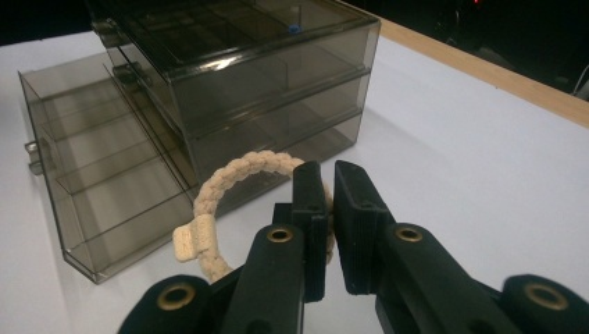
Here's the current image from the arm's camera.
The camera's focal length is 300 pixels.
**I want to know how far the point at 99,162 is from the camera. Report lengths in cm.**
23.3 centimeters

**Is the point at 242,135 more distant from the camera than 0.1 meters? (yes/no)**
Yes

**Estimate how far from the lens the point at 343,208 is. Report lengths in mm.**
82 millimeters

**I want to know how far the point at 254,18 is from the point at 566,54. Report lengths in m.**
1.706 meters

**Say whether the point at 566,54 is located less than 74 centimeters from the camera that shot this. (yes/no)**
No

